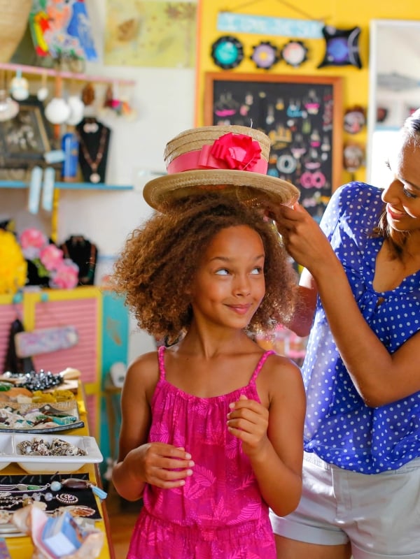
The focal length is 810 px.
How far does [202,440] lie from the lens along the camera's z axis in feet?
4.64

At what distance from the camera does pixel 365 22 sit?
4.12m

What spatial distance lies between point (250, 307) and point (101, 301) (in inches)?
92.2

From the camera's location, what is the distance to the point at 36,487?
4.38 ft

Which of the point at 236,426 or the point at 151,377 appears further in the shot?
the point at 151,377

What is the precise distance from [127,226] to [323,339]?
254 cm

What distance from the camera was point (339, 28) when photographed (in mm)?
4082

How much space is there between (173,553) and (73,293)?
2.29 meters

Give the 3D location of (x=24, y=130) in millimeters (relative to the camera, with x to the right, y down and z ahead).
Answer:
(-830, -668, 3615)

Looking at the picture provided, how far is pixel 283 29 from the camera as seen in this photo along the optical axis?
4.08m

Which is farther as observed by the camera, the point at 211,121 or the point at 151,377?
the point at 211,121

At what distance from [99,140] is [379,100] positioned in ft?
4.71

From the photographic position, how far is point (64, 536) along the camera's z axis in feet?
3.11

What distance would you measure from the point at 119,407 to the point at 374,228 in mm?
2346

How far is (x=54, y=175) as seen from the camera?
3.62 m

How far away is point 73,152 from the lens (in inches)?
148

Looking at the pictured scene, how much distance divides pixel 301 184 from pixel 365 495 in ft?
9.02

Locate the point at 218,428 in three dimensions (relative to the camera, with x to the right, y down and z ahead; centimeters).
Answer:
(1, 26, 141)

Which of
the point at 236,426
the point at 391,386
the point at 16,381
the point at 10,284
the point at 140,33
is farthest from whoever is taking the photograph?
the point at 140,33

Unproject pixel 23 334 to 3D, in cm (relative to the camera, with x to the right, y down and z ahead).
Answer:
(-76, 22, 328)

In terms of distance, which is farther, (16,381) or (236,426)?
(16,381)

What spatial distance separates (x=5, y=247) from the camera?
3.25 metres

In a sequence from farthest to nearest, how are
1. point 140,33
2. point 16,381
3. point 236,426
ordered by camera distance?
point 140,33 → point 16,381 → point 236,426
